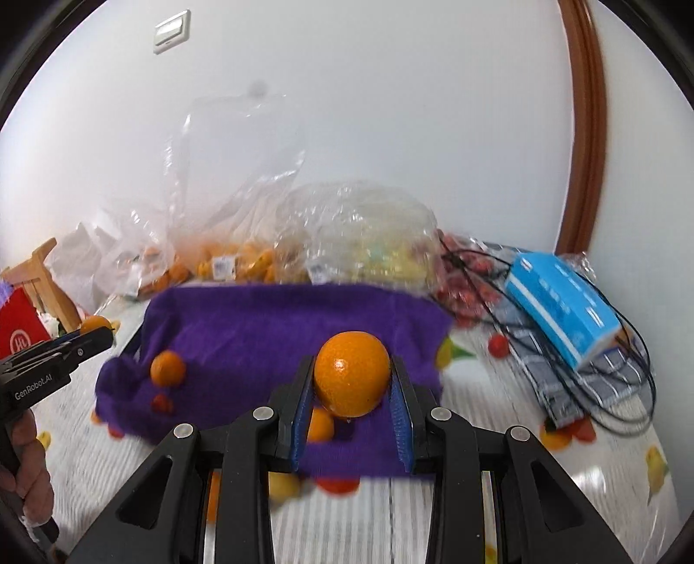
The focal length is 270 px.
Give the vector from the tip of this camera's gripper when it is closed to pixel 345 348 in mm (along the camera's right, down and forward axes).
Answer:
(-3, -16, -26)

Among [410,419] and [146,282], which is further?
[146,282]

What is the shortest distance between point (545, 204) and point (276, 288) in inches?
20.47

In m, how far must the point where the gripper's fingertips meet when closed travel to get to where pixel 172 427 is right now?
0.169

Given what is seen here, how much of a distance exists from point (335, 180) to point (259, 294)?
0.770ft

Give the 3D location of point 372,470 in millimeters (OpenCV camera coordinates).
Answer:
(15, 127, 163)

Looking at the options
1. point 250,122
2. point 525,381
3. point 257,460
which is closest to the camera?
point 257,460

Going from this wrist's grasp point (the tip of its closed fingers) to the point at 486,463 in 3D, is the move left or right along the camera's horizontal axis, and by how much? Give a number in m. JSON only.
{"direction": "right", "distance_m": 0.040}

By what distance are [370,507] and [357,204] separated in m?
0.286

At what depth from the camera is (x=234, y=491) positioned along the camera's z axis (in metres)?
0.045

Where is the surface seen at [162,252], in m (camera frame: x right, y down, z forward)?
(-0.256, -0.058, 0.293)

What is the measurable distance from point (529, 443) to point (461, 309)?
0.257m

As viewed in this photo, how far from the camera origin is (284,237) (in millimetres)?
332

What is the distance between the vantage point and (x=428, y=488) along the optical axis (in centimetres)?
15.9

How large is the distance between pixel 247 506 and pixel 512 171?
0.541 m

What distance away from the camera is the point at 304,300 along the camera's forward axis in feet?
1.072

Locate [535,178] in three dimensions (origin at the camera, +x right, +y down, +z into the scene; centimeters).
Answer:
(35.1, -22.2, 38.6)

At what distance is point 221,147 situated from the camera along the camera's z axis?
0.254 meters

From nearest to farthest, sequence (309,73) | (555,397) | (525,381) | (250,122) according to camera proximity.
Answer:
1. (555,397)
2. (525,381)
3. (250,122)
4. (309,73)

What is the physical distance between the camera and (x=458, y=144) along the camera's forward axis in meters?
0.374

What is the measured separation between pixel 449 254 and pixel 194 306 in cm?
36.6

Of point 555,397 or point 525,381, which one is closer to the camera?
point 555,397

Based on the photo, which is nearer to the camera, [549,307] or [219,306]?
[549,307]

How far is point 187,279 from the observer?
417 millimetres

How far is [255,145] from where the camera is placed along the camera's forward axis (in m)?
0.263

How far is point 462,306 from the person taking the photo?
30.3 cm

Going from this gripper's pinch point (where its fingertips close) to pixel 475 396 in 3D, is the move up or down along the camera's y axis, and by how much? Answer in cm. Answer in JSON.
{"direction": "down", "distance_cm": 6.0}
